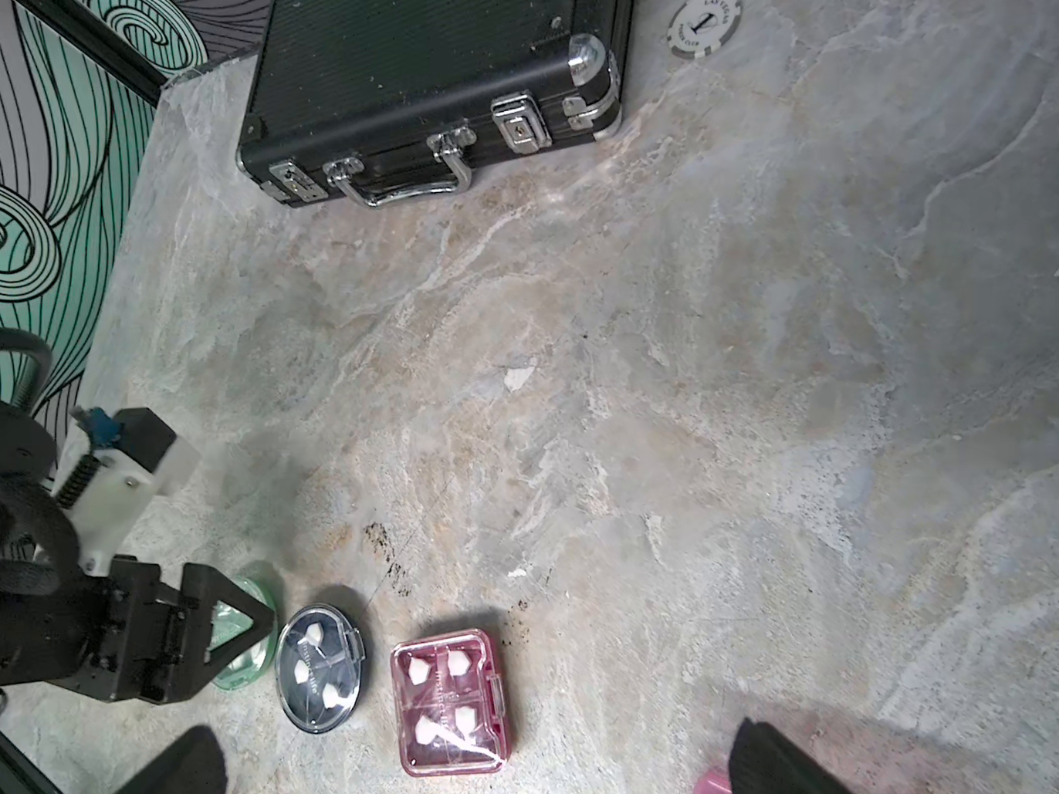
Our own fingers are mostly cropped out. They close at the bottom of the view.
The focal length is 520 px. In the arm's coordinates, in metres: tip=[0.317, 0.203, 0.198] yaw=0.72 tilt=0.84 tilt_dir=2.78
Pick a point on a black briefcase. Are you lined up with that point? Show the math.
Black briefcase: at (397, 91)
Going straight down, the gripper lands at: (643, 662)
Gap right in the picture ≈ -0.118 m
Gap up in the picture ≈ 0.324 m
Picture right, in the arm's axes = (cos(yaw), sin(yaw)) = (cos(0.72), sin(0.72)) = (0.752, 0.659)
Picture up, in the arm's axes = (-sin(yaw), cos(yaw)) = (-0.659, 0.752)
Move = gap right × picture right + gap up × picture up = -0.118 × (0.752, 0.659) + 0.324 × (-0.659, 0.752) = (-0.302, 0.166) m
Goal = tip + move = (0.317, 0.203) + (-0.302, 0.166) = (0.015, 0.369) m
Distance to move = √((-0.302)² + 0.166²) = 0.345 m
Lined up (within 0.02 m)? 0.345 ≥ 0.02, so no
